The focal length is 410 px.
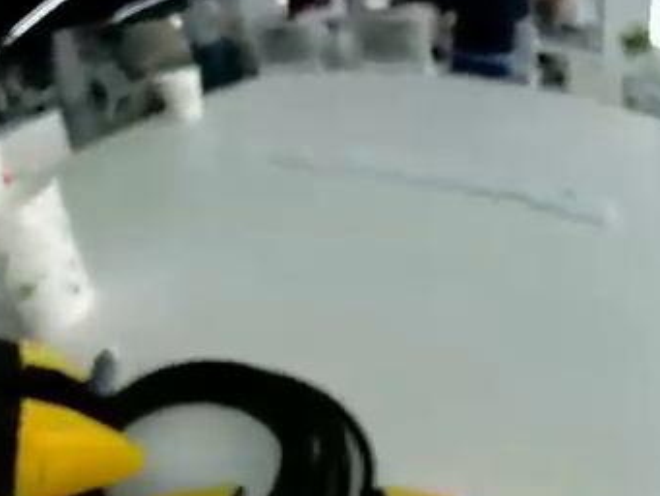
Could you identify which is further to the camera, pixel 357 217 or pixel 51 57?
pixel 51 57

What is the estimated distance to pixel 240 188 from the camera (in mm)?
340

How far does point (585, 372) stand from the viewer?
0.148 m

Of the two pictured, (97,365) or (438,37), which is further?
(438,37)

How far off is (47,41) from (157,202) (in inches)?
196.71

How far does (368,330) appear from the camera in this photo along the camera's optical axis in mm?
183

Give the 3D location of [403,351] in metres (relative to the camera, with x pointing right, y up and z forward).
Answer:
(0.032, -0.044, 0.170)

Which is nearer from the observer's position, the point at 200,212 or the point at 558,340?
the point at 558,340

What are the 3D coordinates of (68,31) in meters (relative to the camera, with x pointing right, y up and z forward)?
(-2.894, 2.648, 3.575)

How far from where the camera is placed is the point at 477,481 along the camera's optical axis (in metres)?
0.115

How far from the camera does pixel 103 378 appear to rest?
0.460ft

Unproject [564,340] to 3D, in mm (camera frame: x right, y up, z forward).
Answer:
(110, -39, 166)

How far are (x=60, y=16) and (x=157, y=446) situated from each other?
528.2cm

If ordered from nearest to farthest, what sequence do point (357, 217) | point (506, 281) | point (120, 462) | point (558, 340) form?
point (120, 462) < point (558, 340) < point (506, 281) < point (357, 217)

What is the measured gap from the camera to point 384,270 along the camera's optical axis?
0.223 meters

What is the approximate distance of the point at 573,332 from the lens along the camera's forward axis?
0.169 metres

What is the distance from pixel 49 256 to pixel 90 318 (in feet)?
0.155

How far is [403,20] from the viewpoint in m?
2.144

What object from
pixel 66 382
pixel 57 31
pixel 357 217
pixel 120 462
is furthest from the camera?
pixel 57 31

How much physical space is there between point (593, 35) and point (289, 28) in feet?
11.907

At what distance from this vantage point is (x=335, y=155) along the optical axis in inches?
15.23

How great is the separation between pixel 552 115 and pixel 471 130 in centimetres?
20.1

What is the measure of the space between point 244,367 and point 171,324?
0.064 metres
